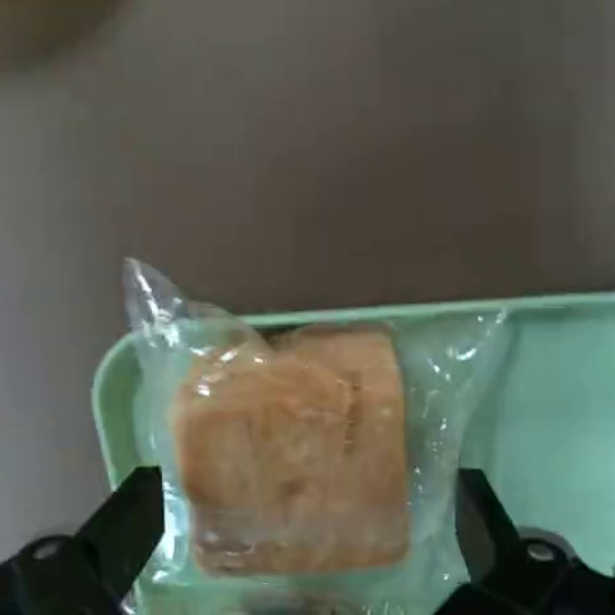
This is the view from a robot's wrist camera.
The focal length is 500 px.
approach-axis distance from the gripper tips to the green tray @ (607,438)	4.8 centimeters
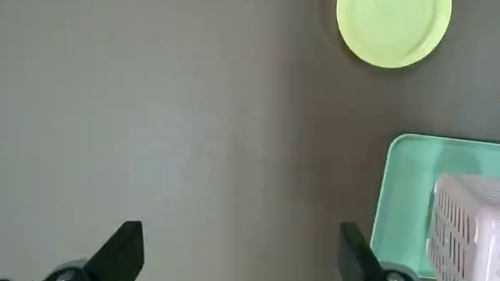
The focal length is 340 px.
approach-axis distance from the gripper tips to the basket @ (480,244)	17.2 centimeters
